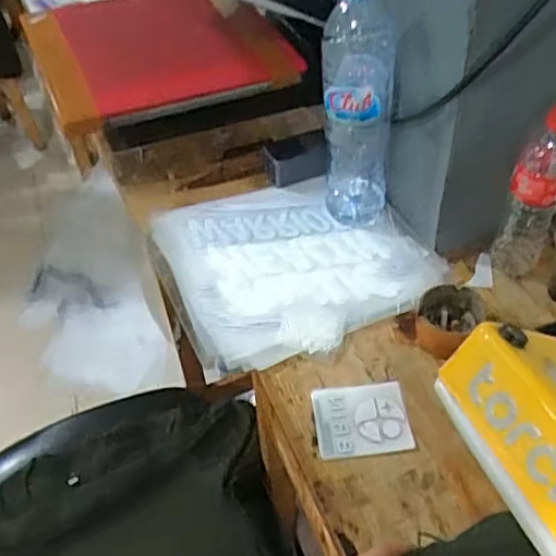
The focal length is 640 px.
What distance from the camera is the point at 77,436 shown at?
1.080 metres

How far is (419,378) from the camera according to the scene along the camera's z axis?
2.360 ft

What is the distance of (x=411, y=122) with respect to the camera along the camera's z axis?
794 mm

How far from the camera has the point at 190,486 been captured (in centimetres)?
101.8

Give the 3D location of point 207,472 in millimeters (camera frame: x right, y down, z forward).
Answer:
(-112, 312, 1027)

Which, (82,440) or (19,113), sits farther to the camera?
(19,113)

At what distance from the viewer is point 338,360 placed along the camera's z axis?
0.751 meters

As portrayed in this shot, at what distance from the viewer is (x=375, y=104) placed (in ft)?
2.586

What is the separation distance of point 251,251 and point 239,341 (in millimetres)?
167

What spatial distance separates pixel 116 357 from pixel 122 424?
2.762ft

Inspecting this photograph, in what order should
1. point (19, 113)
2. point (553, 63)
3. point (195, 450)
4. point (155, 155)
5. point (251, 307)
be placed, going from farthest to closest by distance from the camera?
1. point (19, 113)
2. point (155, 155)
3. point (195, 450)
4. point (251, 307)
5. point (553, 63)

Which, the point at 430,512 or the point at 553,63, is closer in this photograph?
the point at 430,512

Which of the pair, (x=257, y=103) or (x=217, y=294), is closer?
(x=217, y=294)

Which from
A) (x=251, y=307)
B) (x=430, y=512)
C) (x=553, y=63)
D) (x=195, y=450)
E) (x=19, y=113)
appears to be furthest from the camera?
(x=19, y=113)

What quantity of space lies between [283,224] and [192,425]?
38.1cm

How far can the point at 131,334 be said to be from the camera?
1.881 metres

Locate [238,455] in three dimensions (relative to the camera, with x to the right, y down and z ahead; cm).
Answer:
(-6.5, 28.9, 104.3)

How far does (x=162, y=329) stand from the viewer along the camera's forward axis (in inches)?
72.11

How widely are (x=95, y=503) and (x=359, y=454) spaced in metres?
0.517

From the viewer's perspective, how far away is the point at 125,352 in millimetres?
1895

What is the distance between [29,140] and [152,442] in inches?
76.65

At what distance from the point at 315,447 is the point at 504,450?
0.437 meters

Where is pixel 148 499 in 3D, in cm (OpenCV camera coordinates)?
(-20.2, 34.8, 100.9)
